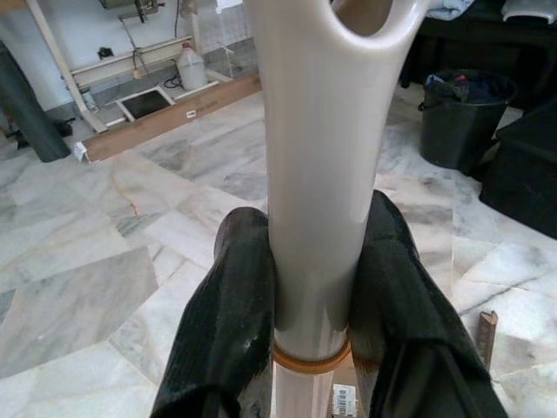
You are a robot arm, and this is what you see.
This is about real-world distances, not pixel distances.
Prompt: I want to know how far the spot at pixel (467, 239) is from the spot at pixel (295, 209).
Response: Roughly 1102 millimetres

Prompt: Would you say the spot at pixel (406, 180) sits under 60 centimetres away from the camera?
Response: No

